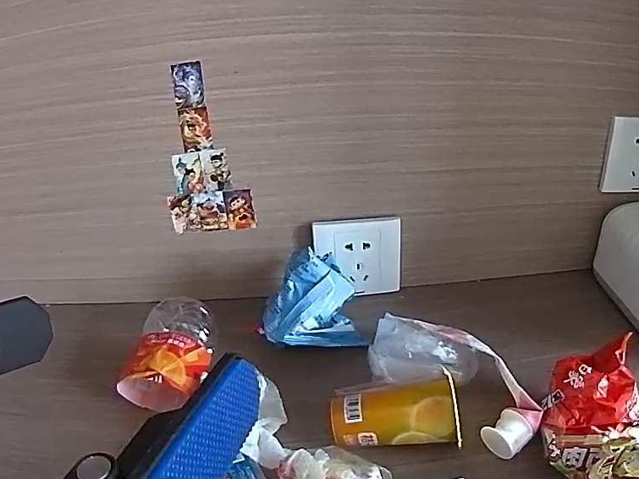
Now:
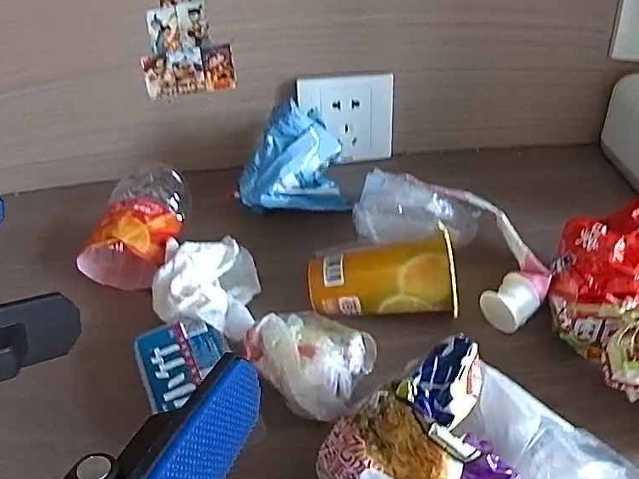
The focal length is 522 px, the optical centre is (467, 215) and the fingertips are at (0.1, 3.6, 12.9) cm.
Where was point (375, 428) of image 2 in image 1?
out of view
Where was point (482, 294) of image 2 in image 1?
[482, 428]
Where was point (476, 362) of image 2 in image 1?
out of view
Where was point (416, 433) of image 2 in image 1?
out of view
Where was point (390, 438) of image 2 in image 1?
out of view
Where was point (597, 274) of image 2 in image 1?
[583, 409]
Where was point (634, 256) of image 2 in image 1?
[616, 392]
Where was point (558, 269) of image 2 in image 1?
[548, 405]
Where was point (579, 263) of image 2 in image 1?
[567, 400]
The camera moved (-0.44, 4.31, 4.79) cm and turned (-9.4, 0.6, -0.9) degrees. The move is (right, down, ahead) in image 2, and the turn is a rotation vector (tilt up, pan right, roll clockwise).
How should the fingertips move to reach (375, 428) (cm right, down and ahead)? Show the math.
Match in image 1: out of view, so can't triangulate
Depth ≈ 18.4 cm
Right of the camera ≈ -3.5 cm
Down from the camera ≈ 8.1 cm
Offset = (right, down, depth) − fingertips = (-3.5, 8.1, 18.4) − (0.1, 3.6, 12.9) = (-3.6, 4.5, 5.5) cm
Between the fingers? no
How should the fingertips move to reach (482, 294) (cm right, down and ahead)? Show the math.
Match in image 1: (482, 428)
Lens distortion: too large to triangulate
Depth ≈ 32.4 cm
Right of the camera = (x − centre x) × depth / focal length = (482 − 467) × 32.4 / 522 = 0.9 cm
Down from the camera = (y − centre y) × depth / focal length = (294 − 215) × 32.4 / 522 = 4.9 cm
Offset = (right, down, depth) − fingertips = (0.9, 4.9, 32.4) − (0.1, 3.6, 12.9) = (0.8, 1.3, 19.5) cm
Between the fingers? no
